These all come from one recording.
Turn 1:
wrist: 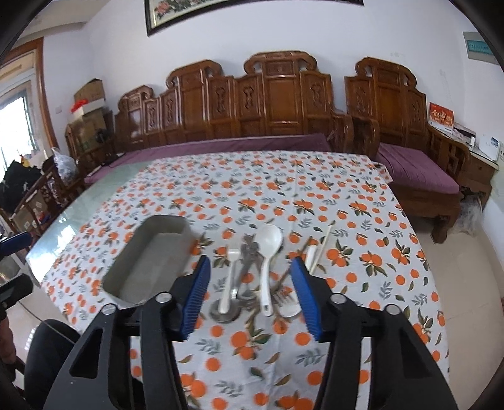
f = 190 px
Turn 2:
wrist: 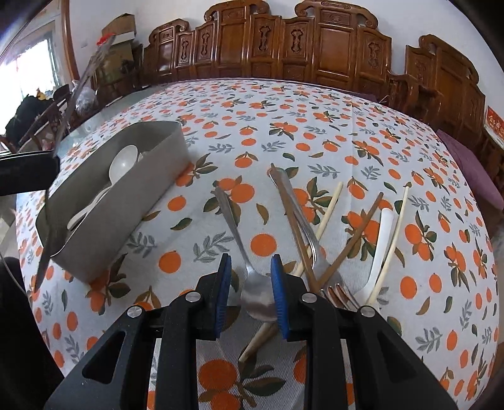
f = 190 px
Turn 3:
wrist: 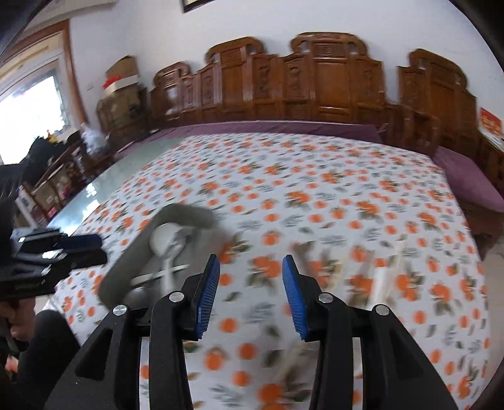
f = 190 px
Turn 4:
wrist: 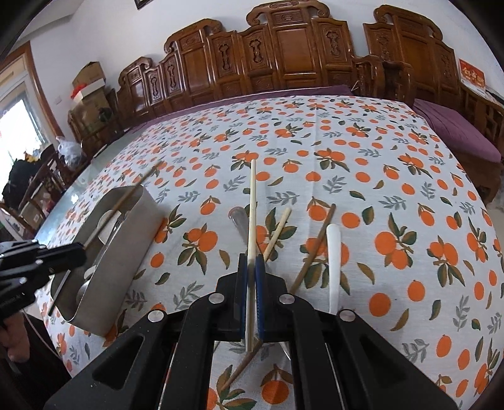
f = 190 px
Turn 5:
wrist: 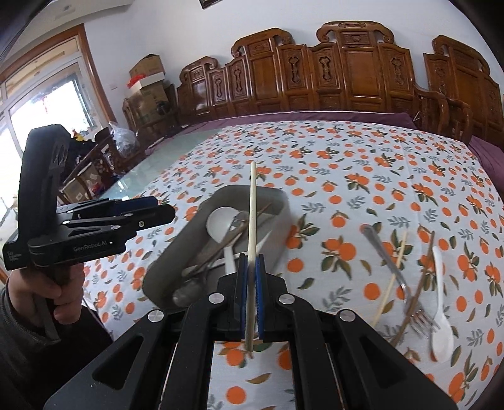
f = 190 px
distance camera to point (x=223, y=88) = 141.2 centimetres
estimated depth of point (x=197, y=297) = 22.2 centimetres
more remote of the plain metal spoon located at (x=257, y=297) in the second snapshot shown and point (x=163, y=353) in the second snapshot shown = the plain metal spoon located at (x=257, y=297) in the second snapshot shown
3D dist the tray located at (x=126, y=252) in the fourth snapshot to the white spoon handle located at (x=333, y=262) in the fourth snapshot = 22.1 centimetres
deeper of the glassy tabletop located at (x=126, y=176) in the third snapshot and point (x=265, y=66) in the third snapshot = point (x=265, y=66) in the third snapshot
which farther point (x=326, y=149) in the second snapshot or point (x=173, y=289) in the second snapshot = point (x=326, y=149) in the second snapshot
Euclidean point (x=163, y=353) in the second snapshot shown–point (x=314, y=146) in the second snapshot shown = 27.5 centimetres
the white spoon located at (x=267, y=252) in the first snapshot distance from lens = 34.8 centimetres
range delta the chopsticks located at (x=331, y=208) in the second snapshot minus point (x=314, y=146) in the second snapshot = -7.4 centimetres
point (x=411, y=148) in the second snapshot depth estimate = 26.1 centimetres
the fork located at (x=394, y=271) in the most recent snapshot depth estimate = 17.6 centimetres
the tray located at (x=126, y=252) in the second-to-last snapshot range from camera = 19.0 centimetres
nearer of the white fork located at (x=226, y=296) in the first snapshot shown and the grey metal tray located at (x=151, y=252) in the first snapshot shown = the white fork
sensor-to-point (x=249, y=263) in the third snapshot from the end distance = 27.0 centimetres
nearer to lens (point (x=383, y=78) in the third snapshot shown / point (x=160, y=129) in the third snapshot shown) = point (x=383, y=78) in the third snapshot shown
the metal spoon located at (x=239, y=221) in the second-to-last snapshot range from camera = 22.0 centimetres
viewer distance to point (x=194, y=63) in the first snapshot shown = 115.9 centimetres
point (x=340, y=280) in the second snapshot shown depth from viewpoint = 13.1 centimetres
